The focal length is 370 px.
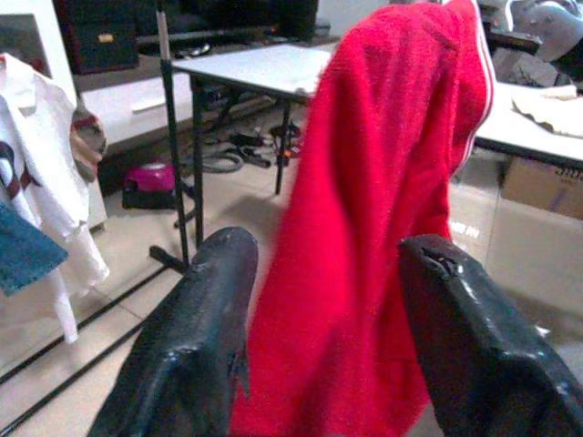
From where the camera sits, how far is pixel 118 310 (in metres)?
1.115

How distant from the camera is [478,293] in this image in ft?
0.222

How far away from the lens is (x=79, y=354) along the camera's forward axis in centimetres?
99.2

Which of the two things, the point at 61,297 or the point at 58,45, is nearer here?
the point at 61,297

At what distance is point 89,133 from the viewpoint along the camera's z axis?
72.7 centimetres

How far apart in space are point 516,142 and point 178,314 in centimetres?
84.6

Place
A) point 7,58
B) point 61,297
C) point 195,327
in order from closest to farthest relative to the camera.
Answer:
point 195,327 → point 7,58 → point 61,297

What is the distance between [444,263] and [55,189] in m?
0.745

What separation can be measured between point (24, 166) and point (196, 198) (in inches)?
25.92

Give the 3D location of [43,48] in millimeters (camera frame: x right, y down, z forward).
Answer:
(-710, -487, 1041)

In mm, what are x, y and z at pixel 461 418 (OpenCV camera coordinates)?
(30, 36, 66)

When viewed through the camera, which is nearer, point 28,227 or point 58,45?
point 28,227

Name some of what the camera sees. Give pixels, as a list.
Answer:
- red shorts (365, 227)

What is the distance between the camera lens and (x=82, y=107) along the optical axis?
71.7cm

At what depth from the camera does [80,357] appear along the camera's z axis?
3.233 feet

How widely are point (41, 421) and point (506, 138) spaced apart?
47.74 inches

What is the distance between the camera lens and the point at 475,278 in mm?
71

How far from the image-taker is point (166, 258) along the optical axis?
1287 mm
